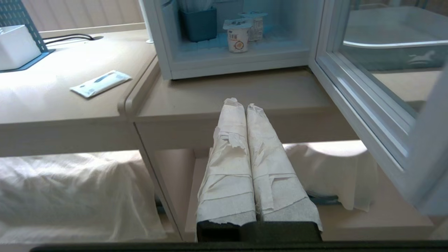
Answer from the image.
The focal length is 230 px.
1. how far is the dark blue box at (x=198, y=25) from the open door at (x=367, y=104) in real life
Approx. 44.2 cm
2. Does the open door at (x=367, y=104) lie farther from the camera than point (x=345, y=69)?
No
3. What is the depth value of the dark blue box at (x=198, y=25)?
Approx. 58.5 cm
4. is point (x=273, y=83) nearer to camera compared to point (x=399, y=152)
No
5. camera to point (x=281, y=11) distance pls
Approx. 63.3 cm
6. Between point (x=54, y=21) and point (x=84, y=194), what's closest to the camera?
Point (x=84, y=194)
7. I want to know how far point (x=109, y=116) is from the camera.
Approx. 46.1 cm
